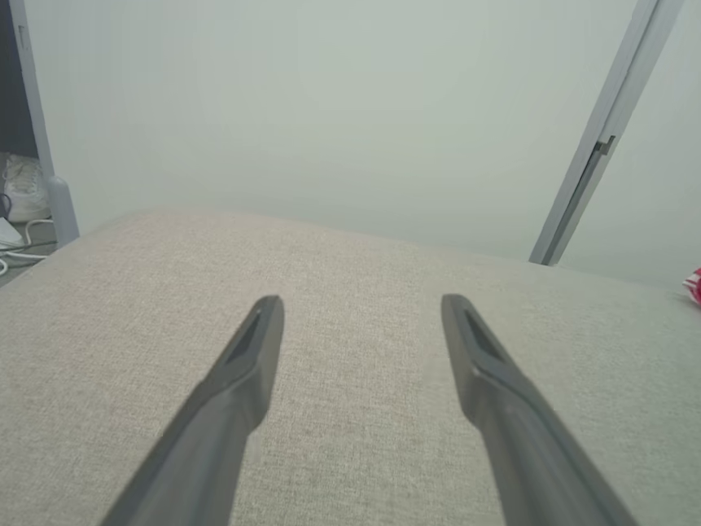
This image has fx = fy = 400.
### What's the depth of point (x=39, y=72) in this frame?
about 71.7 cm

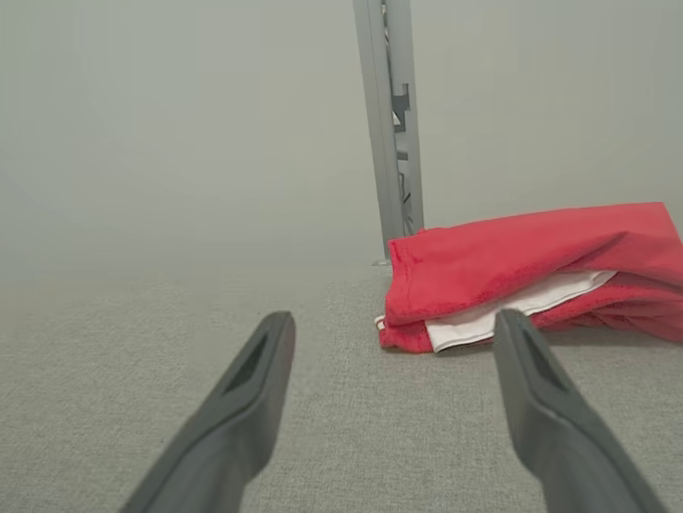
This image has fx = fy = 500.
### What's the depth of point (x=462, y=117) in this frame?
about 69.3 cm

